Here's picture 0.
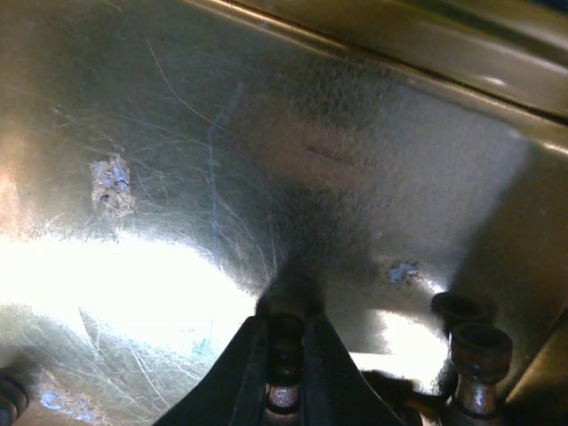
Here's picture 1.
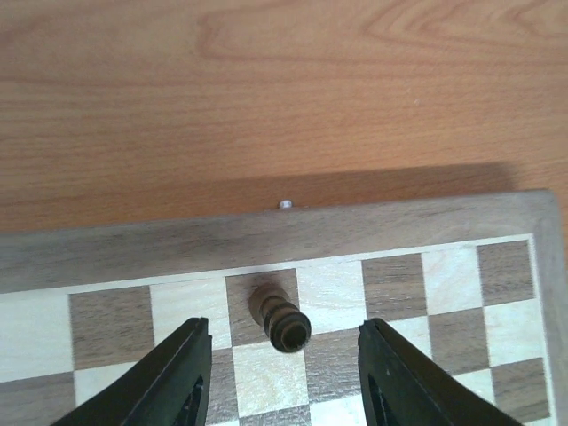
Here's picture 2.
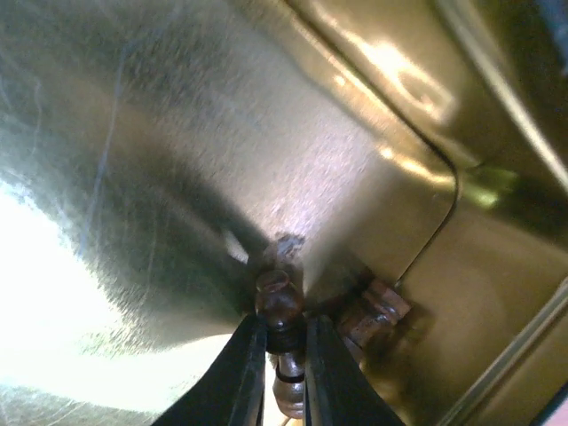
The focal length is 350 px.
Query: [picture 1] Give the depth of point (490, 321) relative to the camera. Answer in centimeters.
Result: About 16.9 cm
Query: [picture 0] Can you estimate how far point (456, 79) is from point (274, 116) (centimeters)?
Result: About 4.0 cm
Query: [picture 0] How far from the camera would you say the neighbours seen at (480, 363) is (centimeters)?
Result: About 7.9 cm
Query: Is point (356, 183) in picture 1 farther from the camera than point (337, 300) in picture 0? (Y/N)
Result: Y
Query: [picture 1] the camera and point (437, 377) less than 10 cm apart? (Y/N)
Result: Y
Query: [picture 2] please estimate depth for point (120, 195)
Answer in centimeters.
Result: About 7.4 cm
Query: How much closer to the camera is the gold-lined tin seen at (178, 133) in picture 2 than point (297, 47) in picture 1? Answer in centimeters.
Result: 11.0 cm
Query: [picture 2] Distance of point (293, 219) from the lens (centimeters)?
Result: About 9.2 cm
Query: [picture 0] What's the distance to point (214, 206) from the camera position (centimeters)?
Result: About 8.7 cm
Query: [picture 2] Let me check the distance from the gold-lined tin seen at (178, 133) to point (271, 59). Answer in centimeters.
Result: About 2.5 cm
